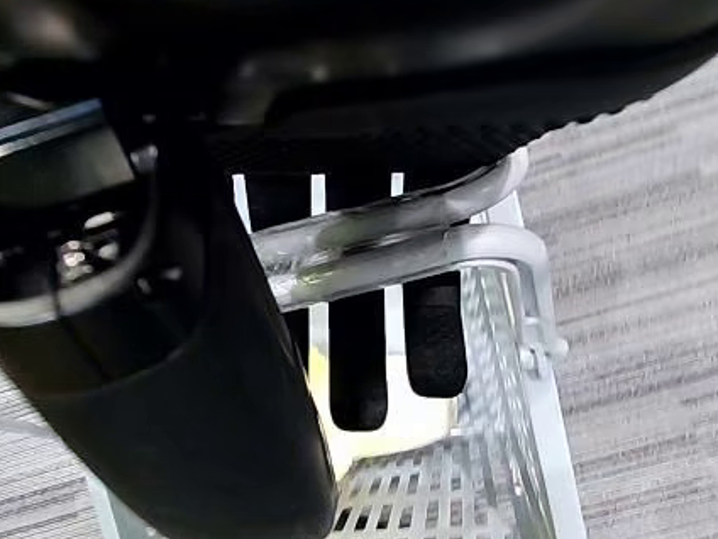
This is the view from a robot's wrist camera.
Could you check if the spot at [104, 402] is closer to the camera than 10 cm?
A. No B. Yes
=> B.
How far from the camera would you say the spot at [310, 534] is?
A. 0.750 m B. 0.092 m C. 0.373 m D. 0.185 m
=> B.
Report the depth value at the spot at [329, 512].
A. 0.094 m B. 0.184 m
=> A.
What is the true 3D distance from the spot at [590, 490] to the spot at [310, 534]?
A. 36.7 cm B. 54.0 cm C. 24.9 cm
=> B.
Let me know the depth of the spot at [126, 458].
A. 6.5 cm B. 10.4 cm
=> A.
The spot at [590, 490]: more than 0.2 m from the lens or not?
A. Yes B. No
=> A.
